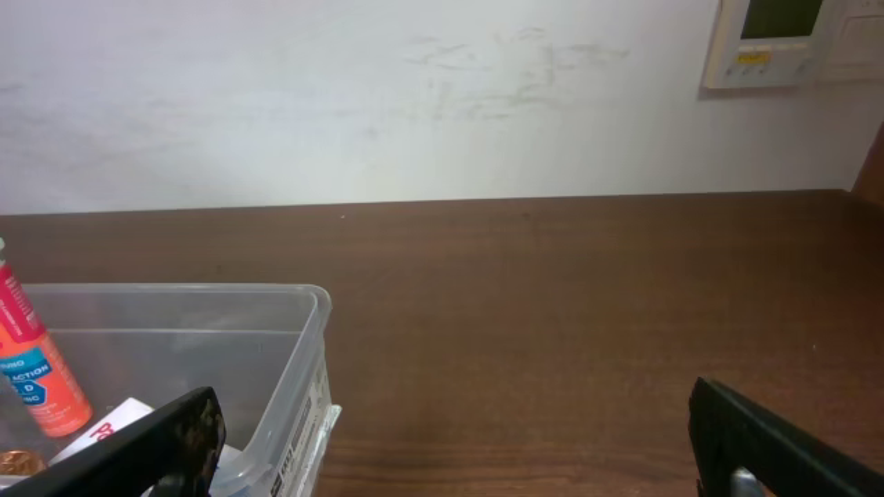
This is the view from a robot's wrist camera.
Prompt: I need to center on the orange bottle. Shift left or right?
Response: Left.

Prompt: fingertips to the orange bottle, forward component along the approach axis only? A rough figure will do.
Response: The orange bottle: 0.15 meters.

